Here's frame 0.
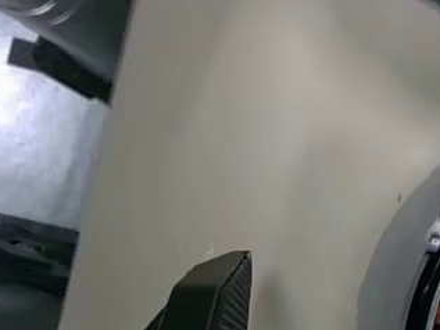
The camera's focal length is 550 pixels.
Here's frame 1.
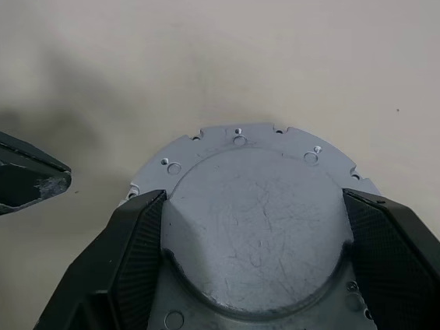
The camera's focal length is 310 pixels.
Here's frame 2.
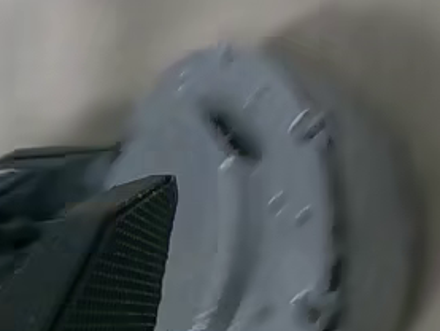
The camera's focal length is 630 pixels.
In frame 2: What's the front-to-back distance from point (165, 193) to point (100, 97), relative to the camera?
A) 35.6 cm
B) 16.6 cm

B) 16.6 cm

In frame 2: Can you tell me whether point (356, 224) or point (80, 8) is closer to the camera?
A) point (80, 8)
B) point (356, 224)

B) point (356, 224)

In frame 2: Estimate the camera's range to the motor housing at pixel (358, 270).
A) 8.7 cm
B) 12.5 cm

B) 12.5 cm

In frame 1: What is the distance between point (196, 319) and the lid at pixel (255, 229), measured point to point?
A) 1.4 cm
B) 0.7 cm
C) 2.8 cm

C) 2.8 cm

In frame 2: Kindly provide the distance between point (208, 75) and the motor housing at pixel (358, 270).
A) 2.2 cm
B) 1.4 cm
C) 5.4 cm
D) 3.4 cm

C) 5.4 cm

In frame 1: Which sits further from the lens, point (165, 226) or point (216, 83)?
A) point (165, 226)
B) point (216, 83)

B) point (216, 83)

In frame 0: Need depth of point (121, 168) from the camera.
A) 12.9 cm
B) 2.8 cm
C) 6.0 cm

A) 12.9 cm

